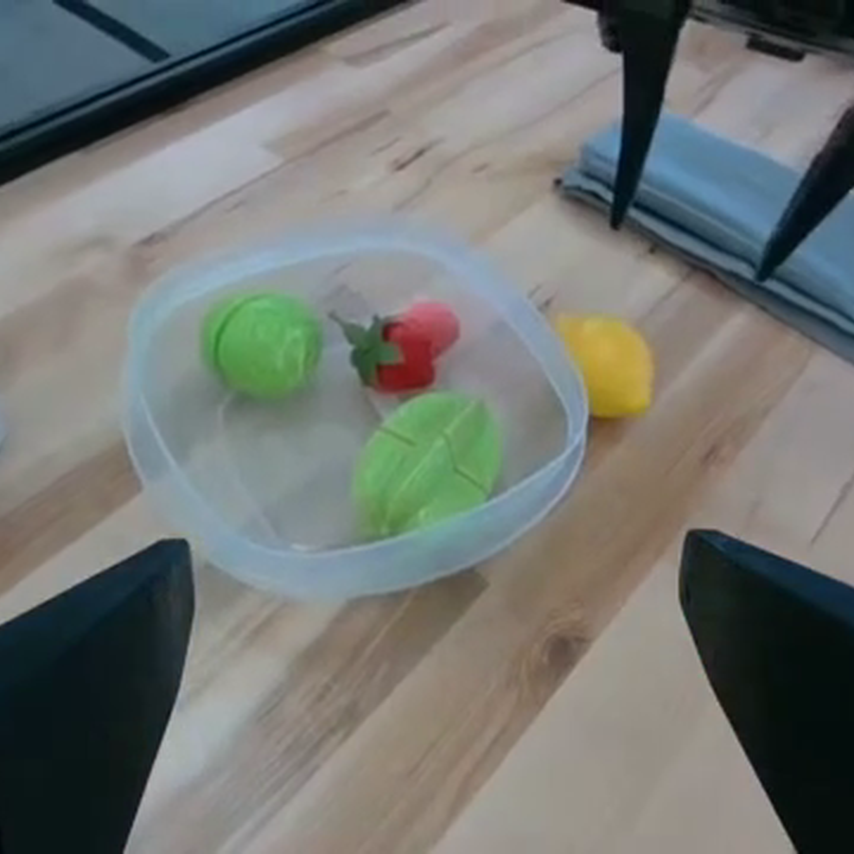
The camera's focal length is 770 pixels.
### Does the green ball at column 264, row 333 measure less than 20 mm from side to side? (yes/no)
no

### Please tell me the depth of the green ball at column 264, row 333 as seen from the camera.
324 mm

